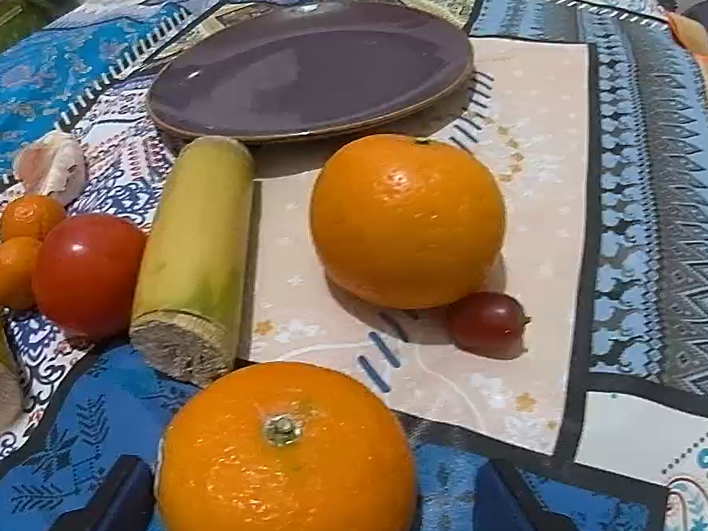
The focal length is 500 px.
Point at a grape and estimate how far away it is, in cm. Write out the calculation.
Position in the image: (491, 319)
Endpoints: (477, 355), (491, 292)
Span in the image = sqrt((491 - 477)^2 + (355 - 292)^2) = 65 px
Physical span: about 2.1 cm
Depth = focal length * physical span / span in the image = 500 * 2.1 / 65 = 16.2 cm
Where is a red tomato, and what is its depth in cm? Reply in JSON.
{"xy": [90, 271], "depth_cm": 16.1}
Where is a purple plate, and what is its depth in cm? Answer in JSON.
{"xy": [311, 70], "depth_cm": 27.3}
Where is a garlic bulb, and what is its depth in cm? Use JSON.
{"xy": [54, 166], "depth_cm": 24.0}
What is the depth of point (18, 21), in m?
1.14
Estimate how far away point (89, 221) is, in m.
0.17
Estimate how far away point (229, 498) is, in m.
0.10
